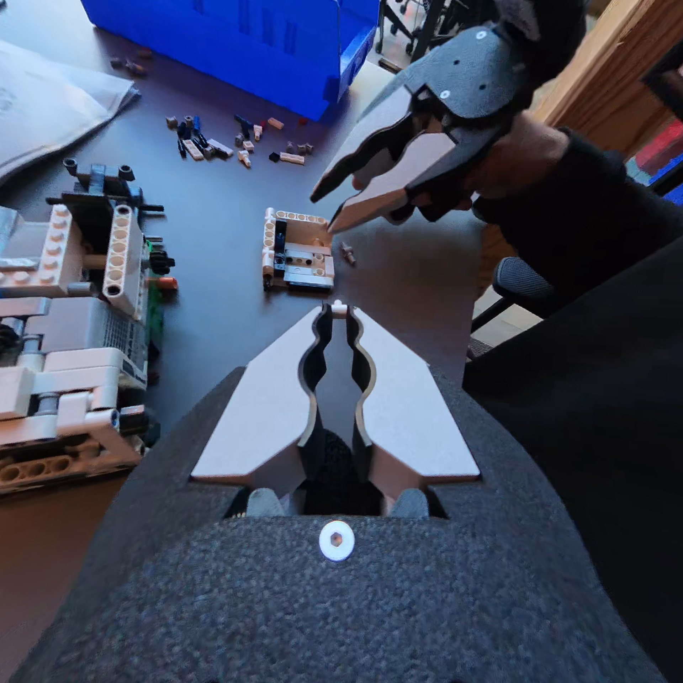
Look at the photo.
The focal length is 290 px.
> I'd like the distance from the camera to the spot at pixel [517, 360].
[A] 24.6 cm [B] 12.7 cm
[A]
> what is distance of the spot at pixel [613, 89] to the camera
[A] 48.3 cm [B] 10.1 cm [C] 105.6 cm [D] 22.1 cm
[A]
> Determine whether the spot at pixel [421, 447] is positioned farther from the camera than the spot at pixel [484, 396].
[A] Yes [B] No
[B]
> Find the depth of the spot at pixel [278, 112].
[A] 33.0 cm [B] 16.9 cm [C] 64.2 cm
[A]
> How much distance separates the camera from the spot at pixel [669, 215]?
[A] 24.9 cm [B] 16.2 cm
[A]
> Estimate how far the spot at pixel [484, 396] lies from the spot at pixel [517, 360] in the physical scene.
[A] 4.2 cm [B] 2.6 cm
[A]
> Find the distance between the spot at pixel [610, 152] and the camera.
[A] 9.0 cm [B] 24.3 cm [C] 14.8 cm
[B]
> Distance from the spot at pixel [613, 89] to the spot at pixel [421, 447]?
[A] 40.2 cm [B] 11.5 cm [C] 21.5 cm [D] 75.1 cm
[D]
